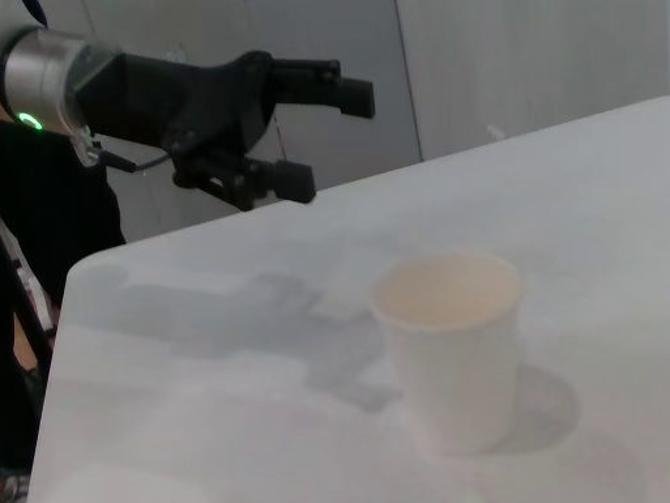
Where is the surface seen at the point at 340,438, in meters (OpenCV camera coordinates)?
(0.003, 0.101, 0.432)

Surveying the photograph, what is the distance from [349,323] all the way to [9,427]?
3.767 feet

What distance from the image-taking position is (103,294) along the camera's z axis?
0.626 meters

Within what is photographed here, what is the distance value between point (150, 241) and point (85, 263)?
0.058 metres

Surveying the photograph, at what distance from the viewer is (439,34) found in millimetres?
1819

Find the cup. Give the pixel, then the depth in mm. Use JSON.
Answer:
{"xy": [448, 340], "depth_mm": 361}

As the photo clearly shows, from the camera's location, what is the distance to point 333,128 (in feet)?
7.062

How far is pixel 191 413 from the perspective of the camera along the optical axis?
1.560ft

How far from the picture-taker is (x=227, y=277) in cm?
61.5

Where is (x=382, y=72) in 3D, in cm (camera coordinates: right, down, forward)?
(12.5, -47.7, 209.5)

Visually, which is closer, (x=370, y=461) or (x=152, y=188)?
(x=370, y=461)

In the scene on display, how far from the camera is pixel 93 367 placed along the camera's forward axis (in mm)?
538

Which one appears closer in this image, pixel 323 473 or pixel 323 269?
pixel 323 473

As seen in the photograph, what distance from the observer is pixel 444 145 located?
2013mm

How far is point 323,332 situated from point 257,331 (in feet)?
0.156

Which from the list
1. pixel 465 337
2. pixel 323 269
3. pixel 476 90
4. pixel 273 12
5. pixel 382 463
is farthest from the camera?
pixel 273 12

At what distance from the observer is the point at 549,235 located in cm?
58.3

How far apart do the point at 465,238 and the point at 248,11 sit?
1523 mm
